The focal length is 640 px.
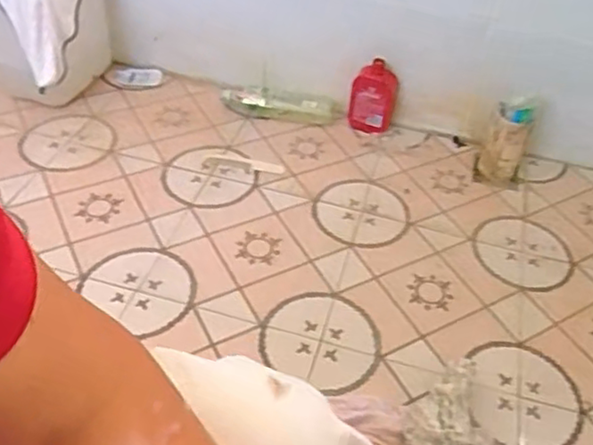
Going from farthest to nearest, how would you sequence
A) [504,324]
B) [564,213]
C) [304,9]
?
[304,9], [564,213], [504,324]

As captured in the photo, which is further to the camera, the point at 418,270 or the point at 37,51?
the point at 37,51

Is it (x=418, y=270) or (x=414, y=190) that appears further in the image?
(x=414, y=190)

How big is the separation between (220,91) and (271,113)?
123 millimetres

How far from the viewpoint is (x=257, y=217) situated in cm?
114.8

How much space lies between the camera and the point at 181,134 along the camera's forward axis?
130.0cm

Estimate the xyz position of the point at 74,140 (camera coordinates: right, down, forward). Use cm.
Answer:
(-42.5, -15.9, 125.2)

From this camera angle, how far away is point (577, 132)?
1.182m

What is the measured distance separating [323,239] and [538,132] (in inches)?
18.01

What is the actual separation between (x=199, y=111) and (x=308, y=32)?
0.285m

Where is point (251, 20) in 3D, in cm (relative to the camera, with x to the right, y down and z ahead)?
(-9.7, -43.8, 137.3)

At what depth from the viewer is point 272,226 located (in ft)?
3.716

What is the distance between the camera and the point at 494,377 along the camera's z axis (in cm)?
94.0

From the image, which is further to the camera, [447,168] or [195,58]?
[195,58]

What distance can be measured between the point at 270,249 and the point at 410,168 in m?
0.348

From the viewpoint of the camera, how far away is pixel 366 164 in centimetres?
126.0

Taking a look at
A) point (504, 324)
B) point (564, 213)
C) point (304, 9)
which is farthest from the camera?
point (304, 9)

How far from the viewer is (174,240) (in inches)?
43.24

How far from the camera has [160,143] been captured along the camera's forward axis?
1.283 metres

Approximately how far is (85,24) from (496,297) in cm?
94.8

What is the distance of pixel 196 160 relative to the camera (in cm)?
124.2

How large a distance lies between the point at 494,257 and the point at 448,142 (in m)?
0.313

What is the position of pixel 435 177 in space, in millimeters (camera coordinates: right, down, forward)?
(272, -87, 1237)
